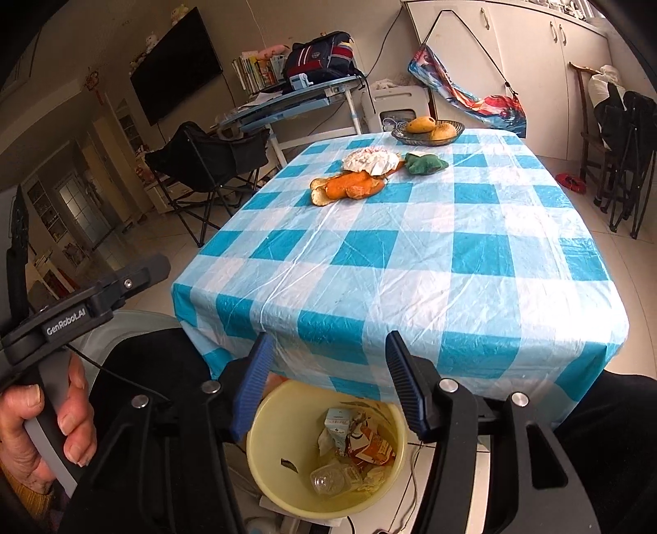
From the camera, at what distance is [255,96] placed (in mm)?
1260

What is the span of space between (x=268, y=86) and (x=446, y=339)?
1.736 m

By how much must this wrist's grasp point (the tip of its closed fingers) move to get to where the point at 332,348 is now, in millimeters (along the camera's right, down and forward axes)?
(3, 22, 68)

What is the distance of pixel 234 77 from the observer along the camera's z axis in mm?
1356

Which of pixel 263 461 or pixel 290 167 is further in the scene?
pixel 290 167

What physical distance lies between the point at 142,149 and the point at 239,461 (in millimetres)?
3232

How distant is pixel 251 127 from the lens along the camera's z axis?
1.202 meters

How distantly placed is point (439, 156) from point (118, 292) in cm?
43.7

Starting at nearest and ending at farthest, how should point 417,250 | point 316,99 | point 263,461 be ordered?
point 417,250 < point 263,461 < point 316,99

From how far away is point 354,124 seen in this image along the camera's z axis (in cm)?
123.4

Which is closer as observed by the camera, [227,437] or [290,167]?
[227,437]

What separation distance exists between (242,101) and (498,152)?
189.1cm

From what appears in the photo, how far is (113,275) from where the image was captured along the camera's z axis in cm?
10.8

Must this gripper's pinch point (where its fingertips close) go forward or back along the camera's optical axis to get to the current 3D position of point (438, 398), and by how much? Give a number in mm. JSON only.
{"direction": "back", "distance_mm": 58}

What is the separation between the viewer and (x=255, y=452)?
281 millimetres

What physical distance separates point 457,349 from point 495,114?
4.212ft

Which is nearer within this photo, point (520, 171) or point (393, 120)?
point (520, 171)

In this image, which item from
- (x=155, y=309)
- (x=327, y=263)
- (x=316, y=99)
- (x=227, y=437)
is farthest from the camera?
(x=155, y=309)

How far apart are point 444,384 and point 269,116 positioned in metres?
1.399

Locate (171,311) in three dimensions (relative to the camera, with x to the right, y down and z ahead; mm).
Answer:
(-759, 171, 1043)

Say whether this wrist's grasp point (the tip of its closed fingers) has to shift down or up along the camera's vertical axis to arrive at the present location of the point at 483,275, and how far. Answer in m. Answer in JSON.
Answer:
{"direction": "up", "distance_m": 0.037}

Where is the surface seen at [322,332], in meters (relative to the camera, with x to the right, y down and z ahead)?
(-0.004, 0.044, 0.191)

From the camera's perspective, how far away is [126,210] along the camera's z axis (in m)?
3.252

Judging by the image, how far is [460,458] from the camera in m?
0.044

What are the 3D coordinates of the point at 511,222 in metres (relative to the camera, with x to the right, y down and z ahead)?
(0.180, -0.052, 0.198)

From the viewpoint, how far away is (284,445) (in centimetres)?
35.2

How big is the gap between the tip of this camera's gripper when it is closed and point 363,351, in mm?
63
